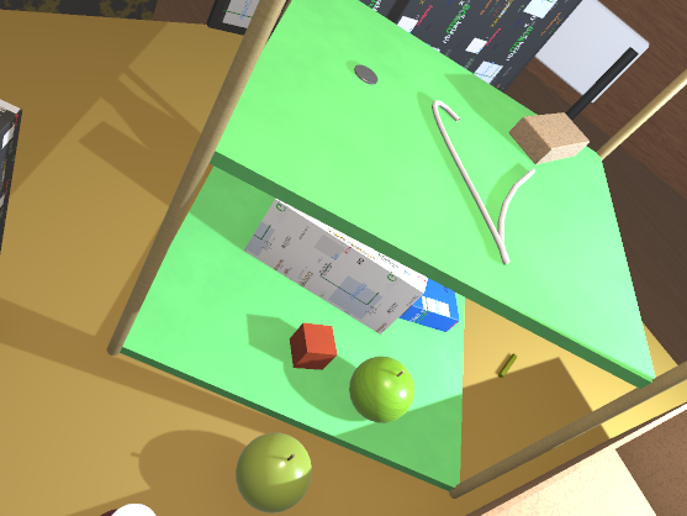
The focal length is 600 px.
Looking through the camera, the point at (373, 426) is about 605 millimetres away.
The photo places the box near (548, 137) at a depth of 562 millimetres.
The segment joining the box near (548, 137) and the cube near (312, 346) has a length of 302 millimetres.
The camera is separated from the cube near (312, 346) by 586 millimetres.
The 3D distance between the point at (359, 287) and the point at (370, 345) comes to 72 millimetres.
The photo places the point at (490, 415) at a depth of 711 millimetres.
